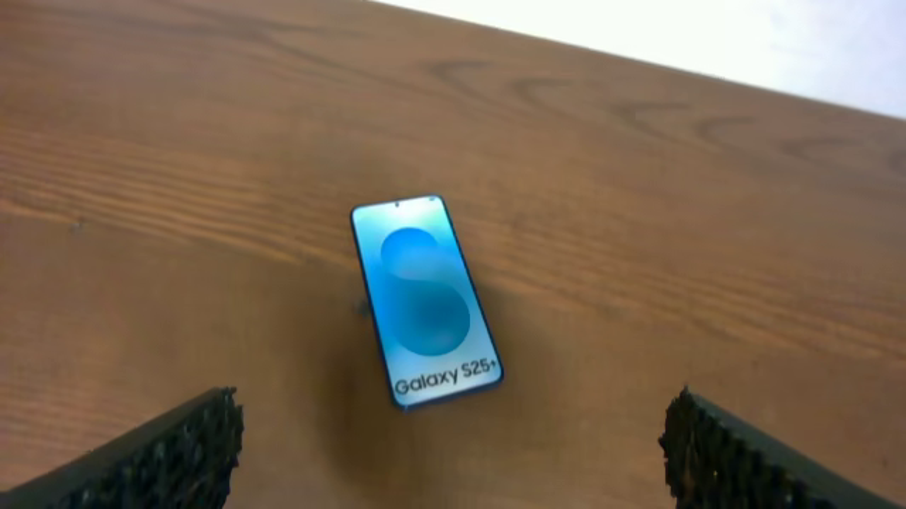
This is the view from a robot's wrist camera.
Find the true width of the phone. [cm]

About 7.4 centimeters.

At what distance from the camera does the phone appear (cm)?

About 30.4 centimeters.

